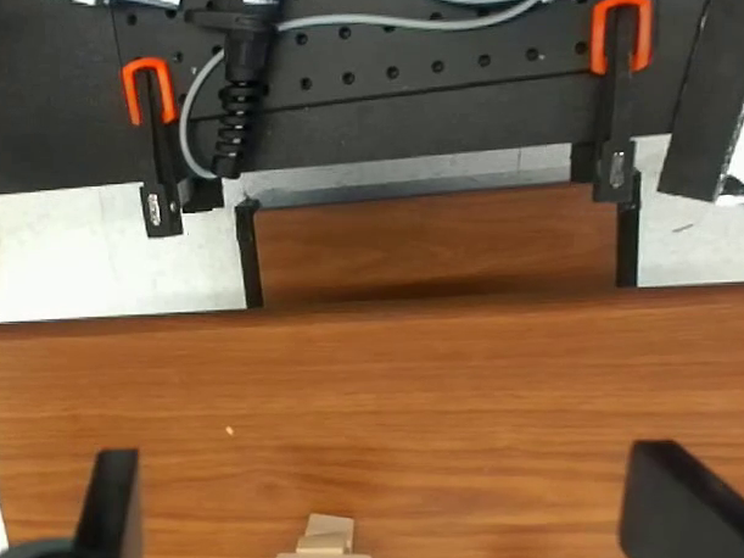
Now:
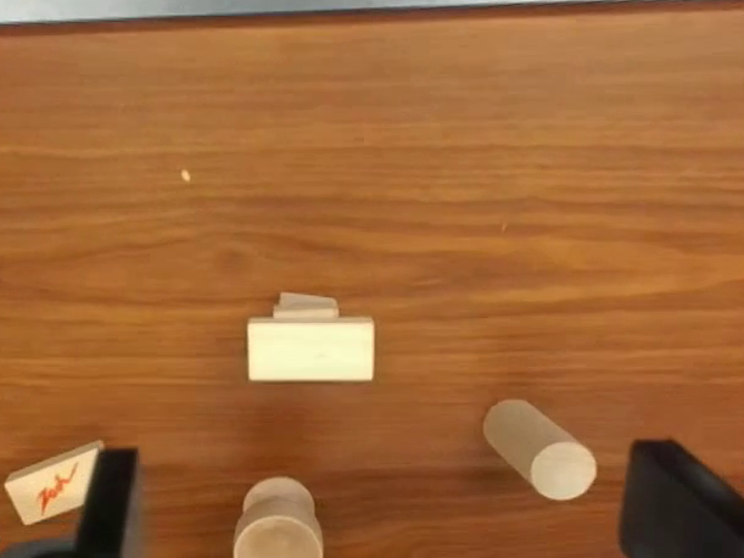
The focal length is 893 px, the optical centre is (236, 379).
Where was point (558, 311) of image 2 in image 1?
[538, 531]
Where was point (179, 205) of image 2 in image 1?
[227, 451]
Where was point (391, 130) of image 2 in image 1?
[387, 399]
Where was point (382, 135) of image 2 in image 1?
[380, 402]
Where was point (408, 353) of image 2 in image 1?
out of view
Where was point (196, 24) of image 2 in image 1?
[229, 321]
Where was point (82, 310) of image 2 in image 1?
[161, 522]
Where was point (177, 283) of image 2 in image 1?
[230, 505]
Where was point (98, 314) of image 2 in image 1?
[173, 525]
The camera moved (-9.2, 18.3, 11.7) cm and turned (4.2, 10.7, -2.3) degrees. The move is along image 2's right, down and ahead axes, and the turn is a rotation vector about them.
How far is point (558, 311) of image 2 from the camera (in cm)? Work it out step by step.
In image 1: (538, 531)
Lens distortion: small
Corrected for the turn = (538, 531) rotated by (-4.2, -10.7, 2.3) degrees = (357, 600)
Parallax in y = 600 - 311 = 289 px
Pixels from centre = 600 - 379 = 221 px
Depth = (focal length × move down - pixels from centre × move ahead) / parallax = (893 × 18.3 - 221 × 11.7) / 289 = (16341.9 - 2585.7) / 289 = 13756.2 / 289 = 47.6 cm
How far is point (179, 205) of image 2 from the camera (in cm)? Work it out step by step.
In image 1: (227, 451)
Lens distortion: small
Corrected for the turn = (227, 451) rotated by (-4.2, -10.7, 2.3) degrees = (53, 516)
Parallax in y = 516 - 205 = 311 px
Pixels from centre = 516 - 379 = 137 px
Depth = (focal length × move down - pixels from centre × move ahead) / parallax = (893 × 18.3 - 137 × 11.7) / 311 = (16341.9 - 1602.9) / 311 = 14739 / 311 = 47.4 cm
